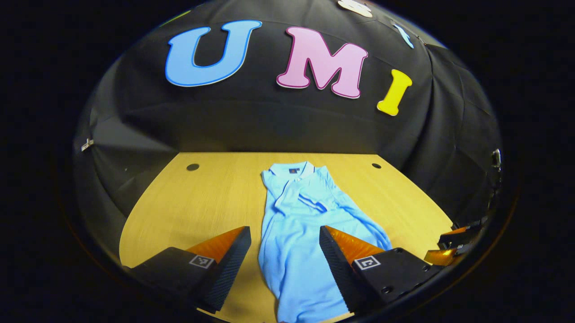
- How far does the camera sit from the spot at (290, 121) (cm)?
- 52.3 cm
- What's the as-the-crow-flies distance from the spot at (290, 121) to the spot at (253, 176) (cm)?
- 26.8 cm
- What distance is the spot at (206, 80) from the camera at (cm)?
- 32.7 cm
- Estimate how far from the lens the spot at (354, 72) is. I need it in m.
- 0.384 m
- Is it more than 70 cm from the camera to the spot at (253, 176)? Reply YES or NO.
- NO
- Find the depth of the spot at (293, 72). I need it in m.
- 0.374 m
